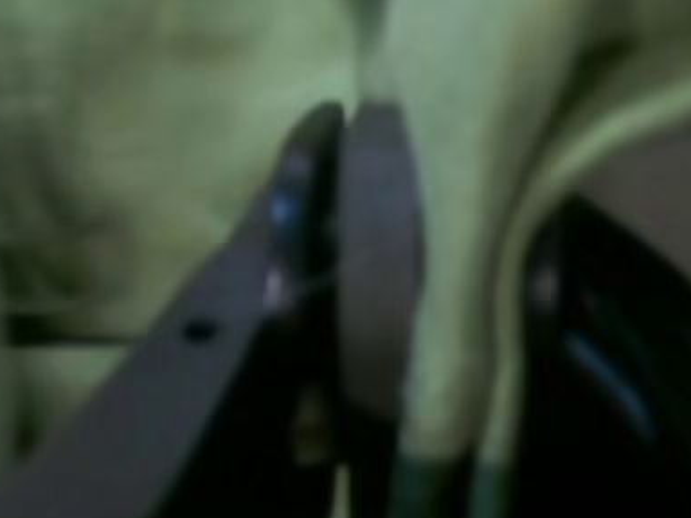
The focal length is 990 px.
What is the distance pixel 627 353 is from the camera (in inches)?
3.07

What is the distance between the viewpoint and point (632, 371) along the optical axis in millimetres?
77

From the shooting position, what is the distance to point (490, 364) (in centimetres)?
9.1

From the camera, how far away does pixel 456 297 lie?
0.299 feet

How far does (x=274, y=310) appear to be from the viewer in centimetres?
8.6

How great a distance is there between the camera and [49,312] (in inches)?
8.44
